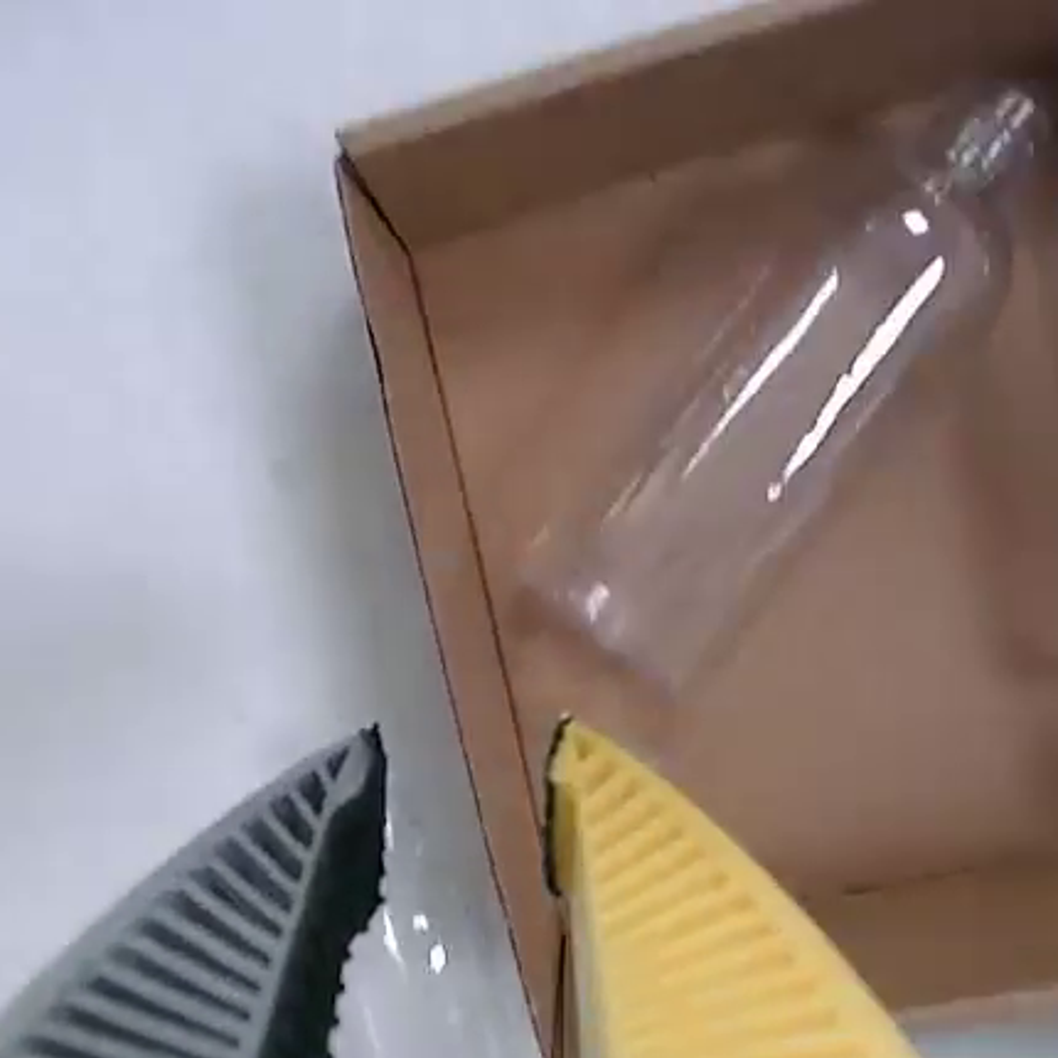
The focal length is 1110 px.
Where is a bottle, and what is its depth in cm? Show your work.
Location: (655, 567)
Endpoints: (590, 633), (1045, 129)
Size in the image = √((1045 - 590)² + (633 - 129)²) = 679 px
True size ≈ 12.7 cm
Depth = focal length × true size / size in the image = 1110 × 12.7 / 679 = 20.8 cm
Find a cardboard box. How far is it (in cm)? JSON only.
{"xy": [931, 736], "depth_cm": 21.5}
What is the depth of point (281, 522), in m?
0.226
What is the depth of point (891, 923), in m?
0.205
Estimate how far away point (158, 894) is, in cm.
10.3
